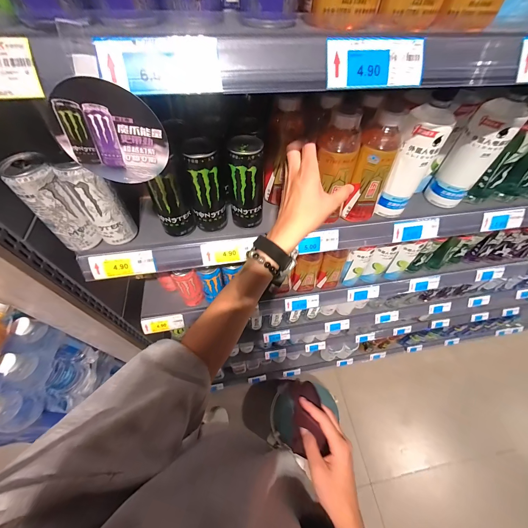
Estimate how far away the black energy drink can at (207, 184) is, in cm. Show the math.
Edges: (197, 137), (214, 231)
Real size ~ 15.5 cm
Apparent size = sqrt((214 - 197)**2 + (231 - 137)**2) = 96 px
Focal length ~ 250 px
Distance = focal length * real size / apparent size = 250 * 15.5 / 96 = 40.4 cm
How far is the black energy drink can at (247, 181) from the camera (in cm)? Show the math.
Edges: (244, 134), (244, 228)
Real size ~ 15.4 cm
Apparent size = 228 - 134 = 94 px
Distance = focal length * real size / apparent size = 250 * 15.4 / 94 = 41.0 cm
